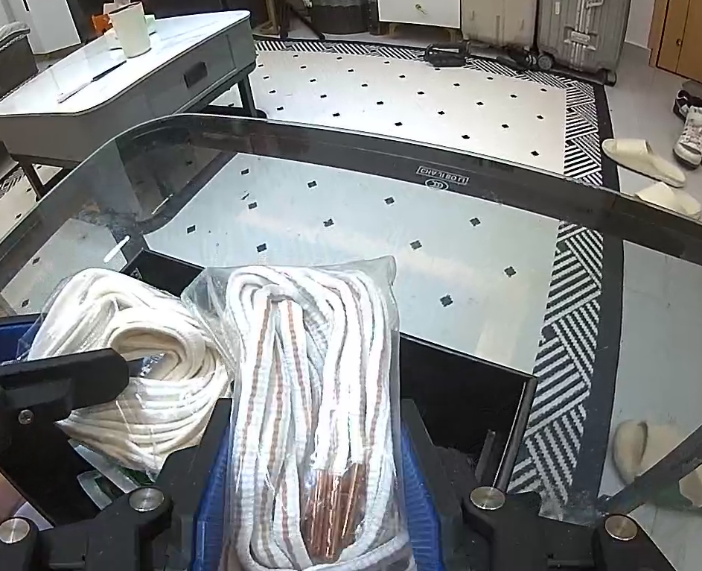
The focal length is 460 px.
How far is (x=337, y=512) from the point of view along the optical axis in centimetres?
9.8

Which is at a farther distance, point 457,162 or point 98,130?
point 98,130

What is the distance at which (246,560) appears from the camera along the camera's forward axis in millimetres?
94

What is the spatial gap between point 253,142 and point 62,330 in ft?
1.102

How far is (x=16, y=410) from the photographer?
0.093m

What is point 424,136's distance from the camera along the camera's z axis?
46.81 inches

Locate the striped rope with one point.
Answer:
(316, 382)

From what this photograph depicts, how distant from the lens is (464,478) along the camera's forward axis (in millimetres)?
85

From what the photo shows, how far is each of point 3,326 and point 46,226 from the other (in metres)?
0.321

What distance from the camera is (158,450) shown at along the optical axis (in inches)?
5.13

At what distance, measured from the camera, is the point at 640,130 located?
1211mm

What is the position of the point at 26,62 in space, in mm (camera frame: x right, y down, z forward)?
(-1296, -931, 1350)

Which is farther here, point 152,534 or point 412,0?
point 412,0

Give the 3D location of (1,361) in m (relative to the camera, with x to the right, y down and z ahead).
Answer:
(-0.113, 0.024, 0.115)

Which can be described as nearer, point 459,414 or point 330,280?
point 330,280

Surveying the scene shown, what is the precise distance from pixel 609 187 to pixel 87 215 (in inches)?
43.90

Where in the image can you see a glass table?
[480,203]

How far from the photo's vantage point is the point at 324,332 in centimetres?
12.3

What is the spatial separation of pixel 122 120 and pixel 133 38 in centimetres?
28.3
